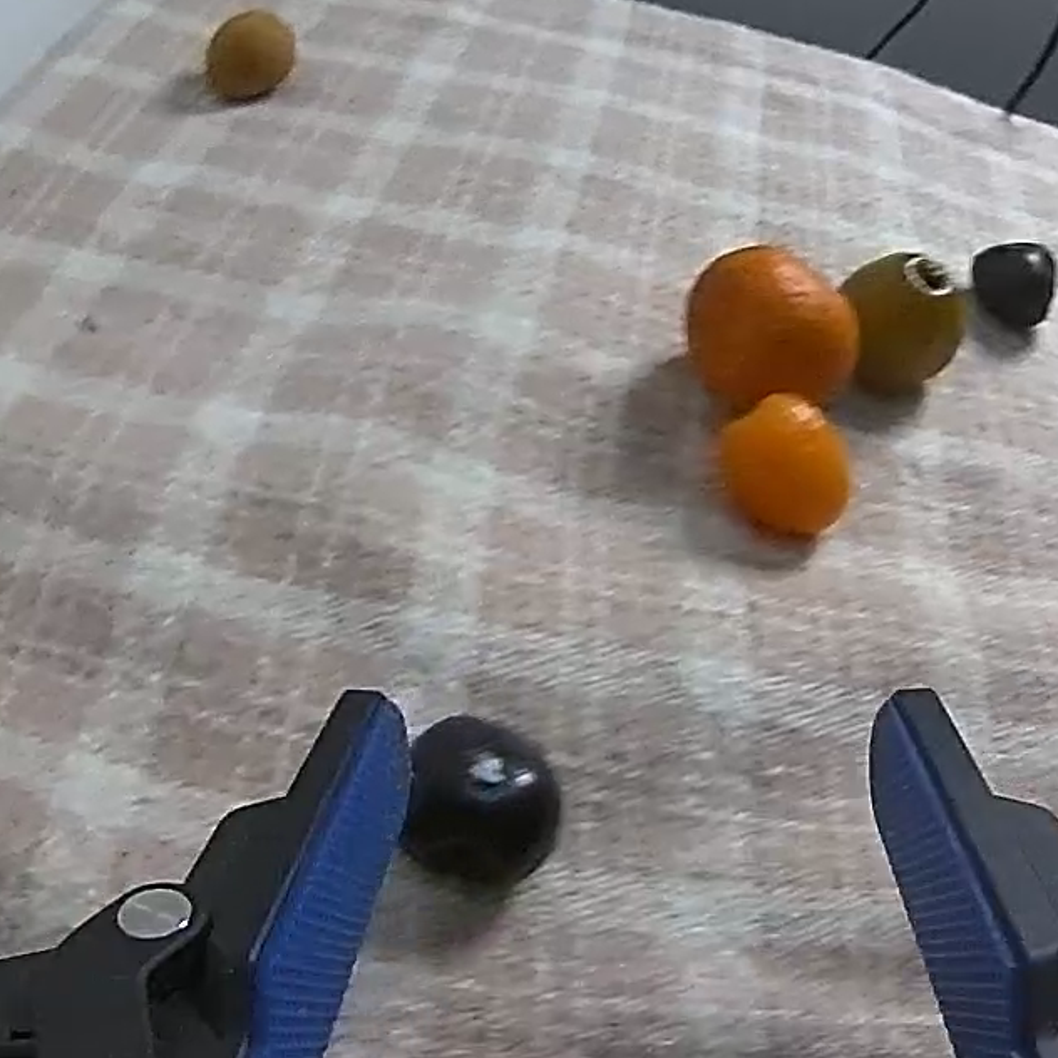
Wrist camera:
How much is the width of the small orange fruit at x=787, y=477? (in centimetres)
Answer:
Something like 2.4 cm.
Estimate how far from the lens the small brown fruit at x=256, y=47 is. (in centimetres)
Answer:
About 25.8 cm.
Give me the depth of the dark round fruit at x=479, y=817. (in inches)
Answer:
It's about 5.2 in away.
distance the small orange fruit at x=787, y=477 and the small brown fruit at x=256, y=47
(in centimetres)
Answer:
Somewhere around 18.9 cm.
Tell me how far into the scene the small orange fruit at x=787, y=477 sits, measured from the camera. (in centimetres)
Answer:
19.5 cm, roughly.
